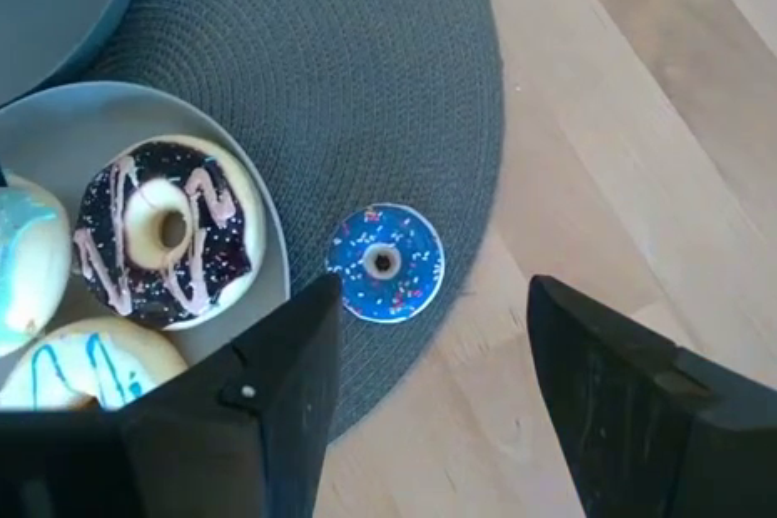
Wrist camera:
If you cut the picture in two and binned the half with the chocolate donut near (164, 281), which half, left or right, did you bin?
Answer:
Left.
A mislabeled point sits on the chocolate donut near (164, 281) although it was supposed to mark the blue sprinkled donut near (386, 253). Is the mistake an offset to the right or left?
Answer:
Left.
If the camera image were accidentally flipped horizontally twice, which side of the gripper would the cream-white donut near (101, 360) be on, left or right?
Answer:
Left.
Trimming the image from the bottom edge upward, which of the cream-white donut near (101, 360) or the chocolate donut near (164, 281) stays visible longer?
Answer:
The chocolate donut.
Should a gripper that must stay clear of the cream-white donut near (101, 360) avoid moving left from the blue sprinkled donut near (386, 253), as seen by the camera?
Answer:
Yes.
